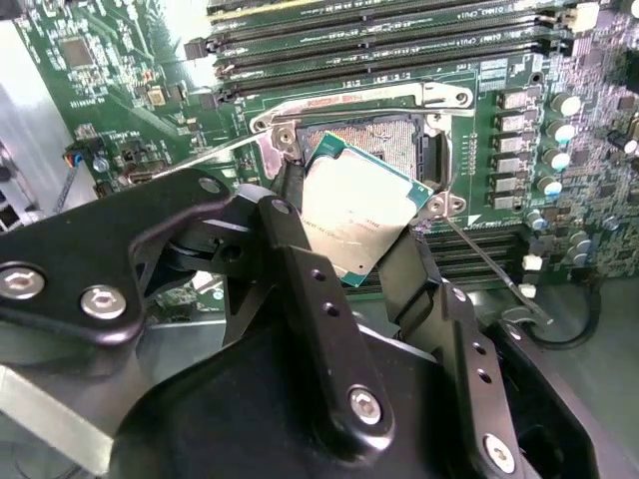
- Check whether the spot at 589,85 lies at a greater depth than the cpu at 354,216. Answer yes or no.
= yes
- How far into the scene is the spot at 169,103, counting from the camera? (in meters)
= 0.186
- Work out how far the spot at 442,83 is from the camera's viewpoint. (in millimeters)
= 173
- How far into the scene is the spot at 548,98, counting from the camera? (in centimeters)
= 17.6
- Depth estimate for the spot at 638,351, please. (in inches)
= 7.6
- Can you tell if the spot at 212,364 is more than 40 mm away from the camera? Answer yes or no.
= yes
